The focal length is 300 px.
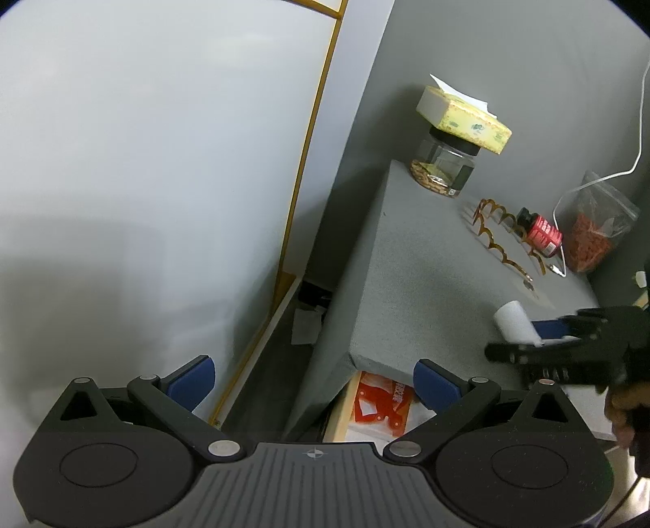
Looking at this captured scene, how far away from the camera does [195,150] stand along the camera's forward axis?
15.8cm

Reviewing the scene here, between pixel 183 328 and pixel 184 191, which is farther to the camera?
pixel 183 328

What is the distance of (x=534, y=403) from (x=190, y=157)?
0.639 feet

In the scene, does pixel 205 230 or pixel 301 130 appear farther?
pixel 301 130

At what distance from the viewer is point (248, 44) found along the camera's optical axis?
0.469 ft

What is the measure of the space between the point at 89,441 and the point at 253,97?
220 millimetres

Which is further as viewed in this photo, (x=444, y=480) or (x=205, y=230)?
(x=205, y=230)

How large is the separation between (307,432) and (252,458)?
0.329 metres

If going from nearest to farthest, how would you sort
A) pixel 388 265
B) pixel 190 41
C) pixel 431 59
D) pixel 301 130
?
pixel 190 41 < pixel 388 265 < pixel 301 130 < pixel 431 59

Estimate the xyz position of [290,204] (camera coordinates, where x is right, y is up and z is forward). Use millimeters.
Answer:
(-26, 123, 425)

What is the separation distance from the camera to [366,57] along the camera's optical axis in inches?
14.73

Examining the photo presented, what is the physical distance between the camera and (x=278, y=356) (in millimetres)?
718

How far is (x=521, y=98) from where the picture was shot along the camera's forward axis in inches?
13.59

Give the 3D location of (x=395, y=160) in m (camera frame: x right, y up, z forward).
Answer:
(0.143, 0.219, 0.468)

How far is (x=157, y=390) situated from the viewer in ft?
0.281

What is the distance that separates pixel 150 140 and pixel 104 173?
30 millimetres

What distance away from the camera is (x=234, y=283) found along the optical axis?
33.7 cm

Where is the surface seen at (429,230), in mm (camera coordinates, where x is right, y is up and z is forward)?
(146, 75, 350)

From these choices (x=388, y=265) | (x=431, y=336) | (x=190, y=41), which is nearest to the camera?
(x=190, y=41)

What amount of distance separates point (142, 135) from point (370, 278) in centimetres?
21.0

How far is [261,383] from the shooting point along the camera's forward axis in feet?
2.179

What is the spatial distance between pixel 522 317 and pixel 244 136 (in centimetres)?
29.2

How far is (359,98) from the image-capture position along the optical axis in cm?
43.2
